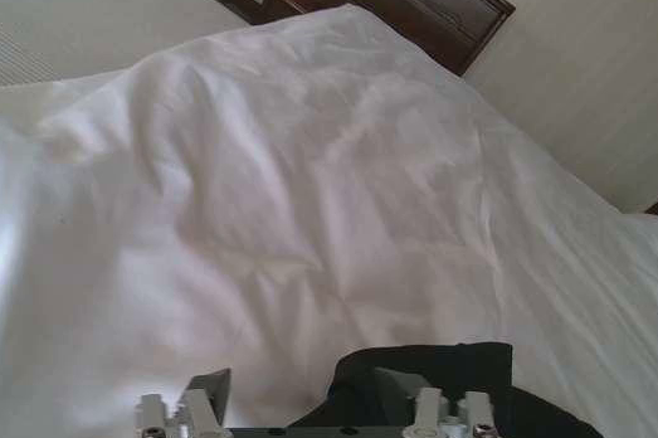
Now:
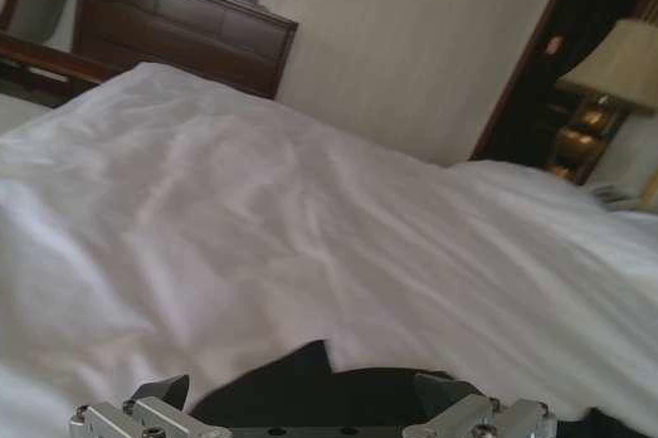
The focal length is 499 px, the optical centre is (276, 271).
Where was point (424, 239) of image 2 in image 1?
[592, 280]
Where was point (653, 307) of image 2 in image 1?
out of view
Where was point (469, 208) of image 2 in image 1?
[646, 265]
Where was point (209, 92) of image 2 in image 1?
[407, 53]
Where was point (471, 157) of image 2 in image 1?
[649, 209]
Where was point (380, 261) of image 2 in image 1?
[544, 284]
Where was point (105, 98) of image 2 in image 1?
[309, 28]
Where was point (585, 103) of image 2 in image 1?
out of view
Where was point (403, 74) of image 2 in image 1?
[608, 97]
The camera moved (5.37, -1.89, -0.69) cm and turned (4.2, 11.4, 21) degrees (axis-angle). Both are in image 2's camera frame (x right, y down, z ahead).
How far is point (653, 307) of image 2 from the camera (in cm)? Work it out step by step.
Match in image 1: out of view, so can't triangulate
Estimated depth ≈ 89.3 cm
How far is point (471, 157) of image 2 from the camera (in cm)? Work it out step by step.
Match in image 1: (649, 209)
Lens distortion: small
With the camera's turn undone = (649, 209) rotated by (-4.2, -11.4, -21) degrees = (477, 153)
Parallax in x = 477 - 471 = 6 px, too small to triangulate
Estimated depth ≈ 359.9 cm
